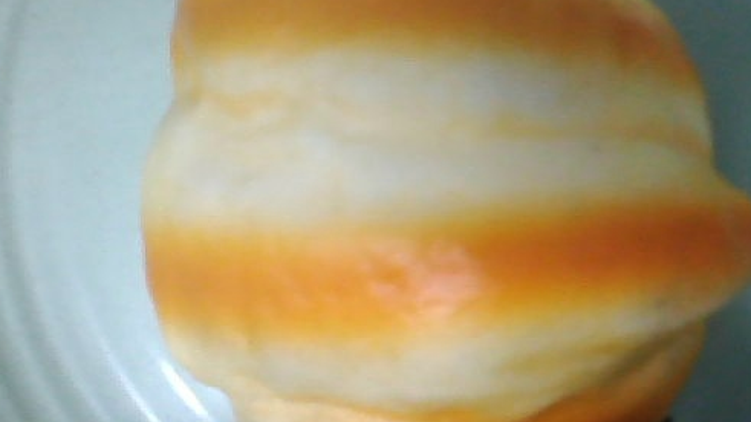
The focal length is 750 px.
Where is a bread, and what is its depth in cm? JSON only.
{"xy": [450, 234], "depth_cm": 7.4}
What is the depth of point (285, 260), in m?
0.078
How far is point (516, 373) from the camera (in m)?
0.077
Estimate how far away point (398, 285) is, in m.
0.074
